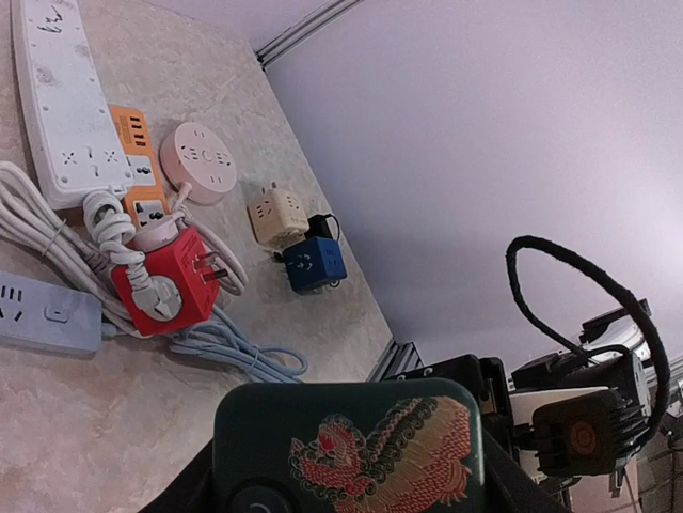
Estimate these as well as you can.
Q: Point to a beige cube, then give the depth in inches.
A: column 278, row 214, 18.4 inches
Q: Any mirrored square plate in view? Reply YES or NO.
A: NO.
Q: What distance is the orange strip from the camera at (inches)?
A: 12.7
Q: Estimate the camera's range to the grey strip near column 43, row 310. In inches, please.
A: 7.8
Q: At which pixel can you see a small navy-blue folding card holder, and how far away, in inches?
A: No small navy-blue folding card holder visible.
